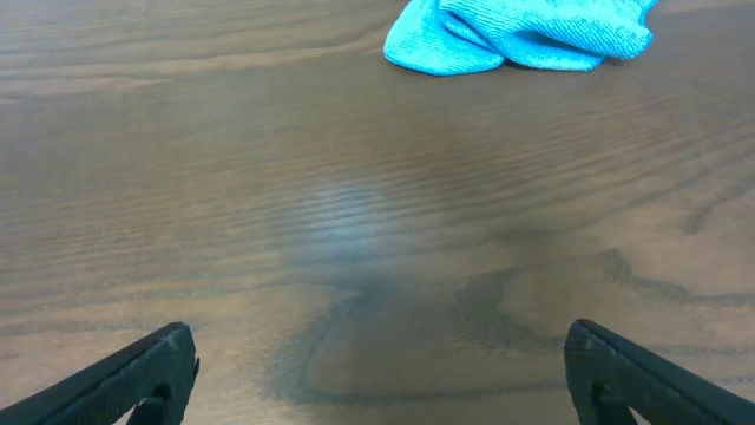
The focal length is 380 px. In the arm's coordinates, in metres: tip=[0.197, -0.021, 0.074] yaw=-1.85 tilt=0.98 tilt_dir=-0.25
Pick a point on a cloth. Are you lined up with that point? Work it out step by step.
Cloth: at (454, 37)
Where the gripper would land if it went straight down: (380, 392)
Gap right in the picture ≈ 0.049 m
Gap up in the picture ≈ 0.212 m
Picture right, in the arm's axes = (cos(yaw), sin(yaw)) = (cos(-1.85), sin(-1.85)) = (-0.276, -0.961)
Picture up, in the arm's axes = (-sin(yaw), cos(yaw)) = (0.961, -0.276)
Move = gap right · picture right + gap up · picture up = 0.049 · (-0.276, -0.961) + 0.212 · (0.961, -0.276) = (0.190, -0.106) m
Target = tip + move = (0.197, -0.021) + (0.190, -0.106) = (0.387, -0.127) m
Distance to move = √(0.190² + (-0.106)²) = 0.218 m
Lined up (within 0.02 m)? 0.218 ≥ 0.02, so no
